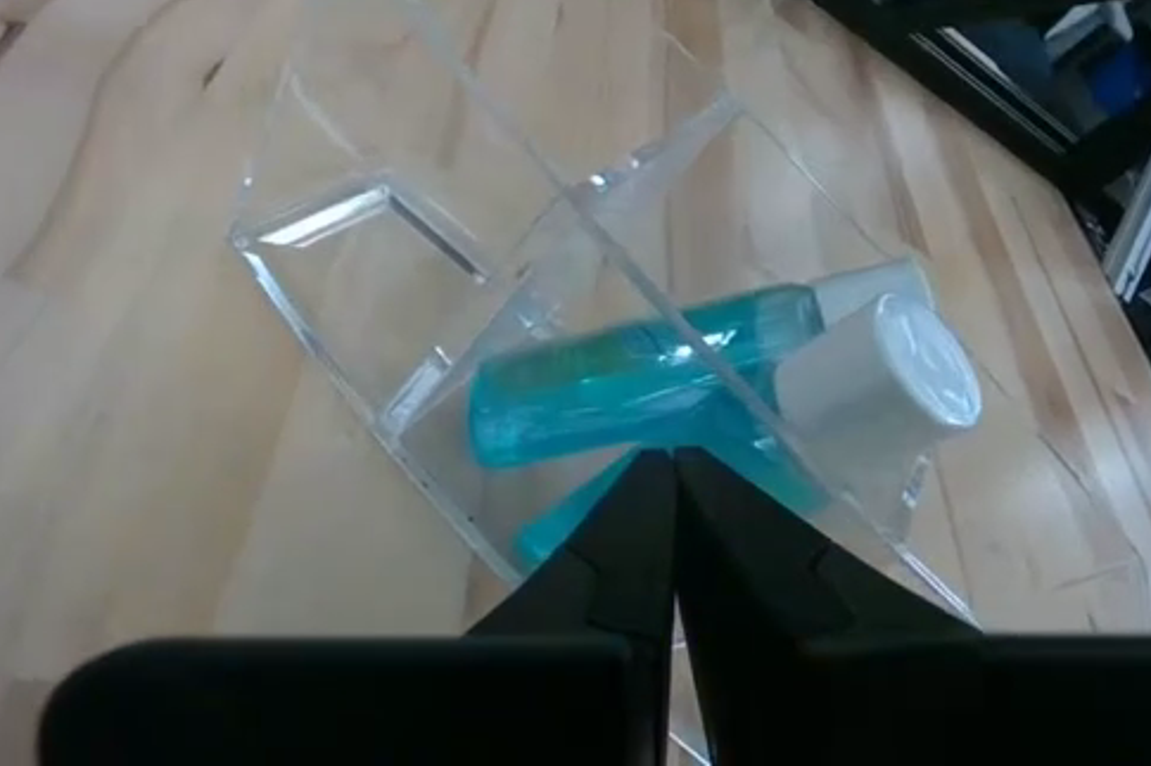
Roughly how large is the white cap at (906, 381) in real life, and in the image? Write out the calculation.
True size ≈ 2.6 cm
Edges: (815, 450), (958, 343)
Size in the image = √((958 − 815)² + (450 − 343)²) = 179 px
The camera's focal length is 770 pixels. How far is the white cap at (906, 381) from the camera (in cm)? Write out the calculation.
Depth = focal length × true size / size in the image = 770 × 2.6 / 179 = 11.2 cm
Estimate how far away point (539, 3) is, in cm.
30.1
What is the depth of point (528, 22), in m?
0.29
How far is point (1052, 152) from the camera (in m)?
0.59
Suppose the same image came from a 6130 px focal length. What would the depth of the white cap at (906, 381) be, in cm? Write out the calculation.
Depth = focal length × true size / size in the image = 6130 × 2.6 / 179 = 89.0 cm
